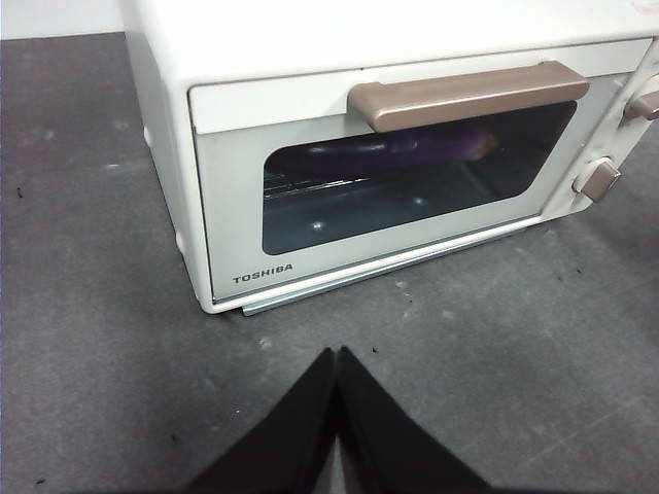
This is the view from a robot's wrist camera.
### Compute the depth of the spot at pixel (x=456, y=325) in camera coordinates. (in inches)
14.8 in

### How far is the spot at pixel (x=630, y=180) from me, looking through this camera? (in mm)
545 mm

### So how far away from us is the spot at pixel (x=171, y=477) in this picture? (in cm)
27.6 cm

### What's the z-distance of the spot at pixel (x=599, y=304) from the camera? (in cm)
41.2 cm

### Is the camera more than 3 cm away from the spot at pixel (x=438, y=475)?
yep

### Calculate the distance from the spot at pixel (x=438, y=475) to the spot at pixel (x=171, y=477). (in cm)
25.9 cm

